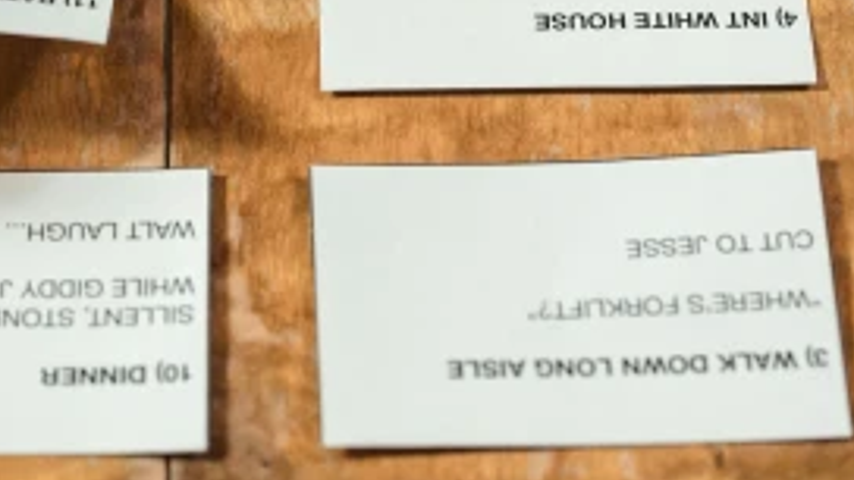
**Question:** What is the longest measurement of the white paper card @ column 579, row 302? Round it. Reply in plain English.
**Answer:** At its longest, the white paper card @ column 579, row 302 measures roughly 9 cm.

